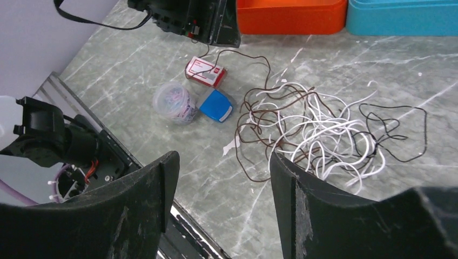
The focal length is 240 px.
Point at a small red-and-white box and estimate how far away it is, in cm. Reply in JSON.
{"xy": [206, 73], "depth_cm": 40.6}
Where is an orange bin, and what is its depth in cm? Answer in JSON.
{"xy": [291, 17], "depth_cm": 35.6}
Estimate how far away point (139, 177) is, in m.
0.098
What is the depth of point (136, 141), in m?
0.436
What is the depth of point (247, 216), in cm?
32.5
